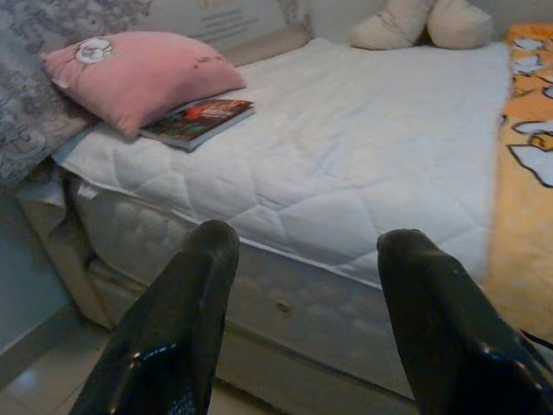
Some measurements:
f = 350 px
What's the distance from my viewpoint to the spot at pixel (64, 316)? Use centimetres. 97.2cm
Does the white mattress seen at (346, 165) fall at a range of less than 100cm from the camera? yes
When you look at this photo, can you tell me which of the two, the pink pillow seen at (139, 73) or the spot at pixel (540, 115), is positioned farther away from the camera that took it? the pink pillow seen at (139, 73)
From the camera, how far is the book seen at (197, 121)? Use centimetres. 67.5cm
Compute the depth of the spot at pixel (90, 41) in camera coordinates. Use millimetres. 718mm
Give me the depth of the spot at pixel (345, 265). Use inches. 17.4in
